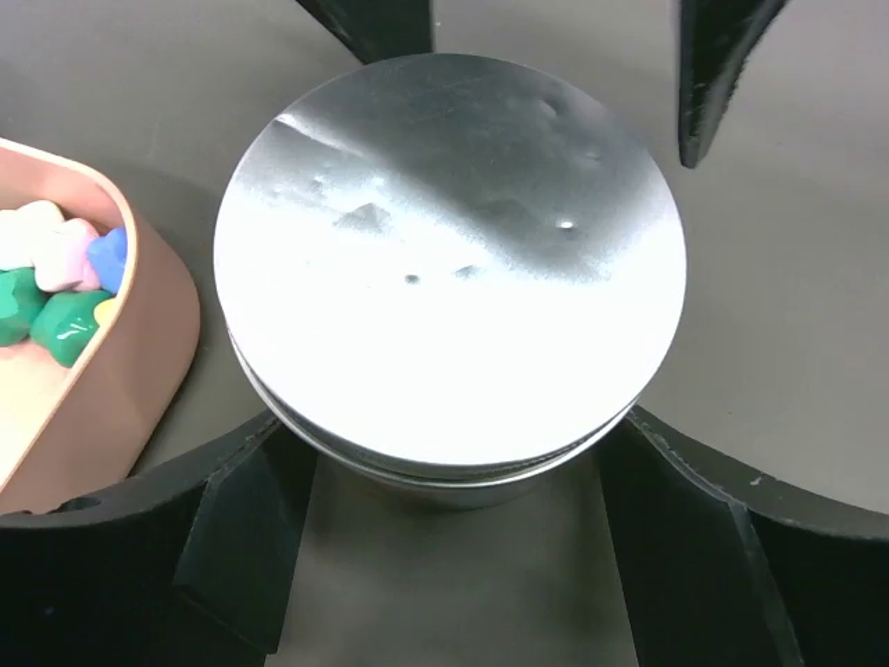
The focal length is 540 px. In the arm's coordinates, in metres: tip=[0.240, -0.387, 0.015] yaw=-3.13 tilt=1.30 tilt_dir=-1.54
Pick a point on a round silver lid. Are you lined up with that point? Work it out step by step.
Round silver lid: pixel (449, 260)
Going straight down, the gripper lands at: (455, 404)
Offset right in the picture ≈ 0.003 m
Offset up in the picture ≈ 0.004 m
Picture right, in the arm's axes = (cos(yaw), sin(yaw)) = (cos(-3.13), sin(-3.13)) = (-1.000, -0.012)
Picture up, in the arm's axes = (-sin(yaw), cos(yaw)) = (0.012, -1.000)
Move = offset right × picture right + offset up × picture up = 0.003 × (-1.000, -0.012) + 0.004 × (0.012, -1.000) = (-0.003, -0.004) m
Goal = tip + move = (0.240, -0.387) + (-0.003, -0.004) = (0.237, -0.391) m
Distance to move = √((-0.003)² + (-0.004)²) = 0.005 m
Lined up (within 0.02 m)? 0.005 < 0.02, so yes
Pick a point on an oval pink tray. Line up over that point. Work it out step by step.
Oval pink tray: pixel (75, 424)
Going straight down, the gripper lands at: (455, 404)
Offset right in the picture ≈ -0.083 m
Offset up in the picture ≈ -0.013 m
Picture right, in the arm's axes = (cos(yaw), sin(yaw)) = (cos(-3.13), sin(-3.13)) = (-1.000, -0.012)
Picture up, in the arm's axes = (-sin(yaw), cos(yaw)) = (0.012, -1.000)
Move = offset right × picture right + offset up × picture up = -0.083 × (-1.000, -0.012) + (-0.013) × (0.012, -1.000) = (0.083, 0.014) m
Goal = tip + move = (0.240, -0.387) + (0.083, 0.014) = (0.323, -0.373) m
Distance to move = √(0.083² + 0.014²) = 0.084 m
Lined up already (within 0.02 m)? 0.084 ≥ 0.02, so no
